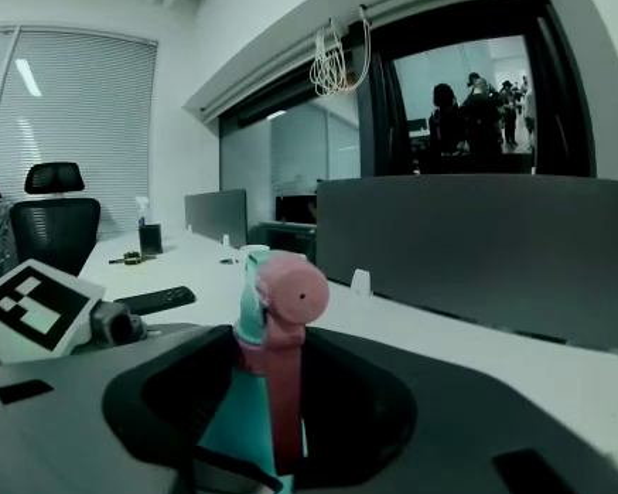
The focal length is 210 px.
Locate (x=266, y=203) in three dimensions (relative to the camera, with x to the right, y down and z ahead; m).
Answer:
(-0.328, -0.343, 1.628)

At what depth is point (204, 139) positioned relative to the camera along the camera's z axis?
57.81 inches

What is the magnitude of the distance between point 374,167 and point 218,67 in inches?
41.93

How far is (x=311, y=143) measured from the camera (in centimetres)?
122.8

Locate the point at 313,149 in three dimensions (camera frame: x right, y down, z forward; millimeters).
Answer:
(41, -589, 1229)

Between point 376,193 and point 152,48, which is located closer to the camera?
point 376,193

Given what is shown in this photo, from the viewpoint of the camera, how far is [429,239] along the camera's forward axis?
37.4cm

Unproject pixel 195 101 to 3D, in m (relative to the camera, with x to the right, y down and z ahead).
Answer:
(-0.799, -1.079, 1.208)

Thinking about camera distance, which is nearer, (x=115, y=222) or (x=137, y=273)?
(x=137, y=273)

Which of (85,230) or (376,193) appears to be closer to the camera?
(376,193)

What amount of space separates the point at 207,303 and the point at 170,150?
1.472 m

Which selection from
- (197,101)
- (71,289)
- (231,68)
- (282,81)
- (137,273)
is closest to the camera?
(71,289)

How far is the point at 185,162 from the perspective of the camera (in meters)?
1.399

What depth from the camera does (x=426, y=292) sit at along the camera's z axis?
15.48 inches

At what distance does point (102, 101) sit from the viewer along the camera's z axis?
2.730 feet

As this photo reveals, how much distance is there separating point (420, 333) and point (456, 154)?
85.3 cm

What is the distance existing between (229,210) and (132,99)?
1.298 meters

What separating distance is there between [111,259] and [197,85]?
51.15 inches

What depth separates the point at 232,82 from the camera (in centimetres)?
104.8

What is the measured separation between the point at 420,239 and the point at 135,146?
173.9 cm

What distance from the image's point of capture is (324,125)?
1.120 m

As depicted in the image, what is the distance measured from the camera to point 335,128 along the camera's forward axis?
105.6 cm

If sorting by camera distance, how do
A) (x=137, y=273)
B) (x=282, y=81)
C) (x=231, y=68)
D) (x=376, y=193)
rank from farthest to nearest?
(x=282, y=81), (x=231, y=68), (x=137, y=273), (x=376, y=193)
